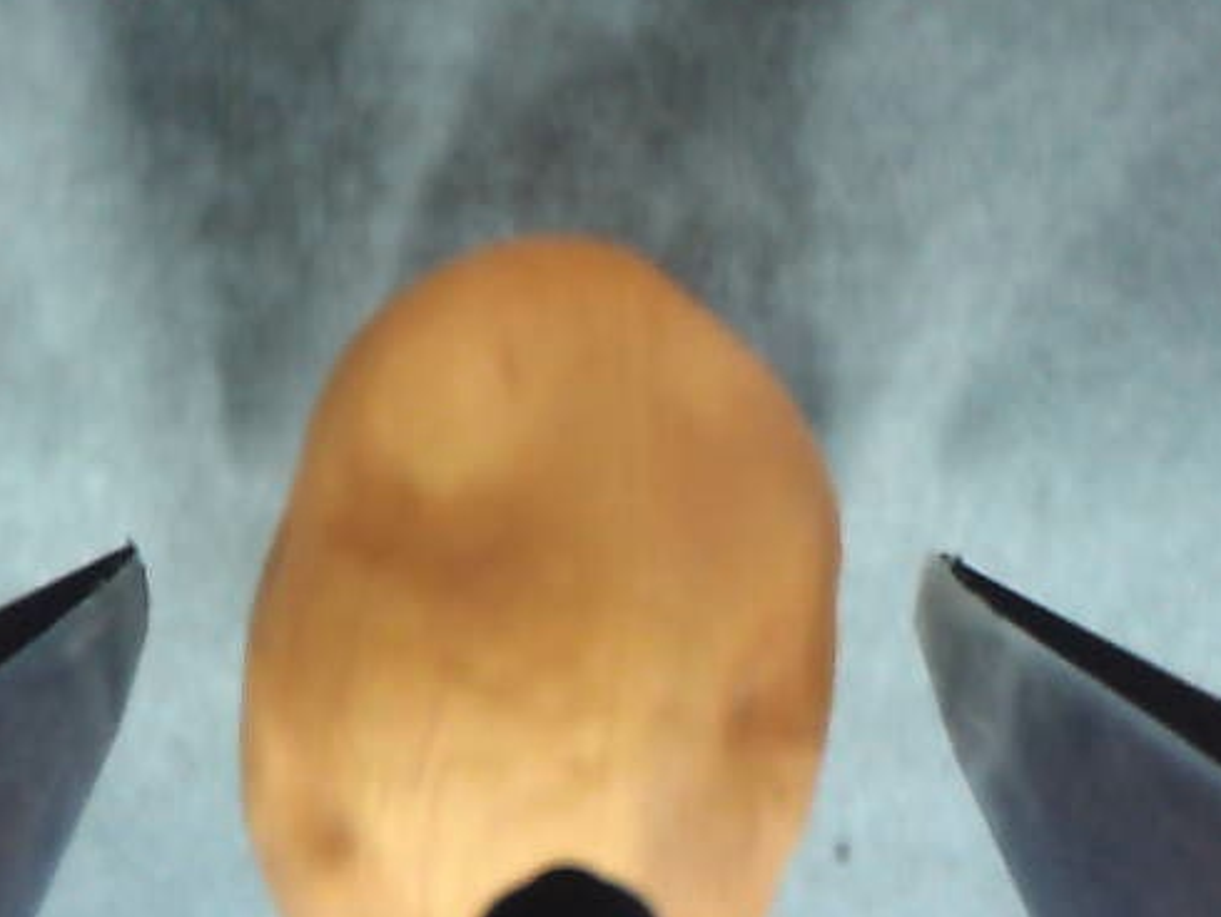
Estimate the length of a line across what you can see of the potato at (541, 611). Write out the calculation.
True size ≈ 5.5 cm
Edges: (541, 237), (541, 870)
Apparent size = 870 - 237 = 633 px
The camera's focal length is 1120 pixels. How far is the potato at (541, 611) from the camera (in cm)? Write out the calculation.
Depth = focal length · true size / apparent size = 1120 · 5.5 / 633 = 9.7 cm
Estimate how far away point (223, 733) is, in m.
0.17
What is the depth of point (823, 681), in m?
0.11
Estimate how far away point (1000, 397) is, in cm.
14.6
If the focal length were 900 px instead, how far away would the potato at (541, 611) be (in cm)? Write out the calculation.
Depth = focal length · true size / apparent size = 900 · 5.5 / 633 = 7.8 cm
